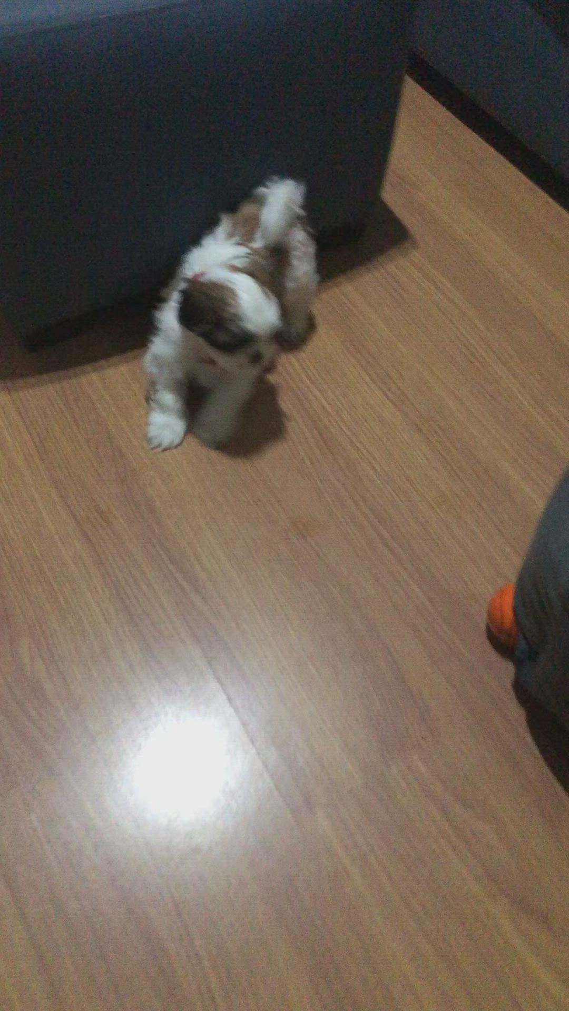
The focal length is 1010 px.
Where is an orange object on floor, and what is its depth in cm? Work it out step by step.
Pixel: (503, 617)
Edge pixels: (502, 586), (504, 648)
Size in pixels = sqrt((504 - 502)^2 + (648 - 586)^2) = 62 px
True size ≈ 5.9 cm
Depth = focal length * true size / size in pixels = 1010 * 5.9 / 62 = 96.1 cm
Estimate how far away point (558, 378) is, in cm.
114.8
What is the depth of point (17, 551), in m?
0.98
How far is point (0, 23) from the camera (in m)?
0.83
